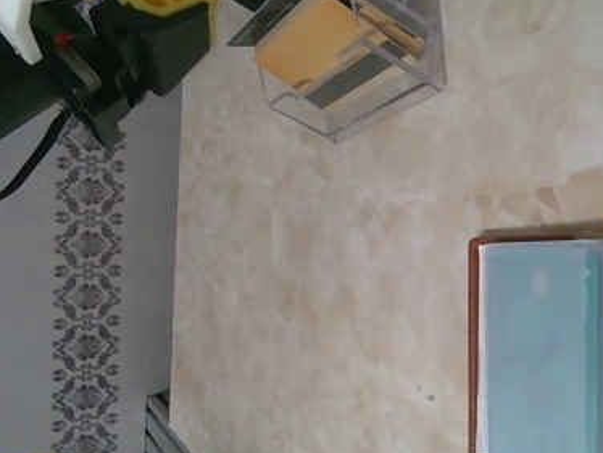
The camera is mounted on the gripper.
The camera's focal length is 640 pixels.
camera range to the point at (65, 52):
10.7 inches.
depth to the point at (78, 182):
28.9 inches.
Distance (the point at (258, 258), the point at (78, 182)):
12.7 inches.
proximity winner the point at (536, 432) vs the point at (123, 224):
The point at (536, 432).
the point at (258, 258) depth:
19.6 inches.
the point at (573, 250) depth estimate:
8.6 inches.
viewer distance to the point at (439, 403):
11.9 inches.
